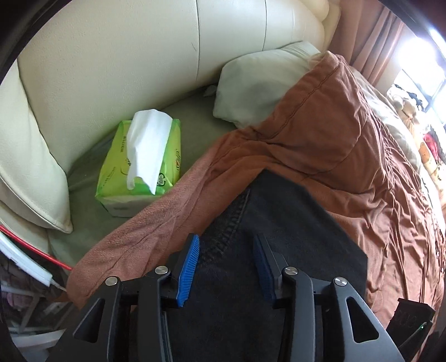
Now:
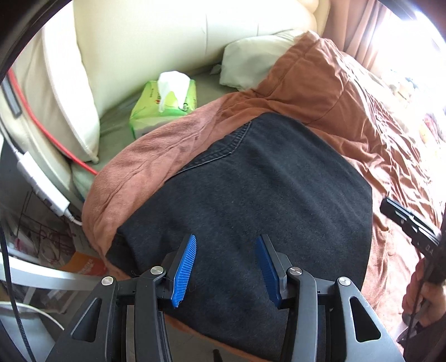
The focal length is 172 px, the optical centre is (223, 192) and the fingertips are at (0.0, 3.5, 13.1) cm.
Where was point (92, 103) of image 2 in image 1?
[54, 163]
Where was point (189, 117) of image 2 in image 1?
[166, 200]
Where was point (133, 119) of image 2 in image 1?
[99, 196]
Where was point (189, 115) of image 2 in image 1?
[167, 196]
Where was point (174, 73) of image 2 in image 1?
[150, 117]
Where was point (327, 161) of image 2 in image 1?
[329, 242]
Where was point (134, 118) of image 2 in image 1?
[100, 195]
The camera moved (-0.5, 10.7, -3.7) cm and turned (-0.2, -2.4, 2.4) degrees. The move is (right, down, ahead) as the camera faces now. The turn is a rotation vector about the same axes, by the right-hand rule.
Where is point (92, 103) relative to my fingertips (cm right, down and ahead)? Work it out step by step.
In image 1: (54, 163)
Lens distortion: too large to triangulate
Depth ≈ 17.0 cm
Right of the camera ≈ -19.1 cm
Down from the camera ≈ -13.1 cm
From the fingertips = (right, down, depth) - fingertips = (-19.1, -13.1, 17.0) - (0.0, 3.5, 13.1) = (-19.1, -16.6, 3.9) cm
Is that point where the fingertips would close? no
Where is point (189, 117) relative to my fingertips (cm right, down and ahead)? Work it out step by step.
In image 1: (166, 200)
Lens distortion: too large to triangulate
Depth ≈ 20.3 cm
Right of the camera ≈ -4.5 cm
Down from the camera ≈ -9.8 cm
From the fingertips = (right, down, depth) - fingertips = (-4.5, -9.8, 20.3) - (0.0, 3.5, 13.1) = (-4.5, -13.3, 7.2) cm
Is that point where the fingertips would close? no
